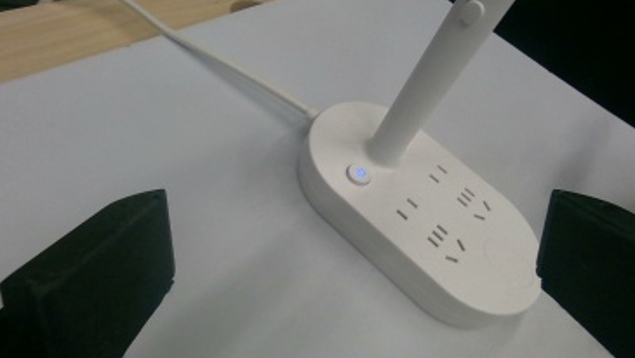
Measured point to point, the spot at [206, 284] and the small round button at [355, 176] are 11 cm apart.
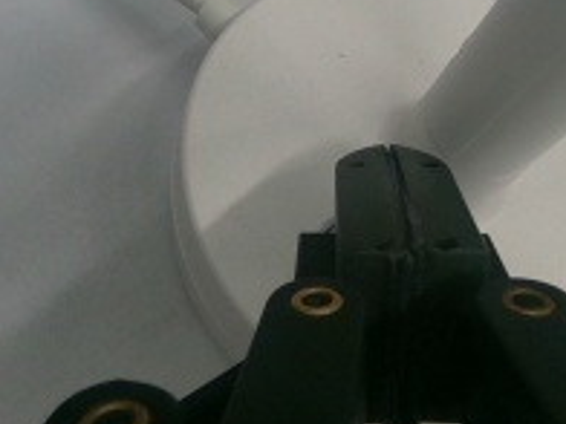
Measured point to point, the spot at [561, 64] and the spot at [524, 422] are 5 cm apart.
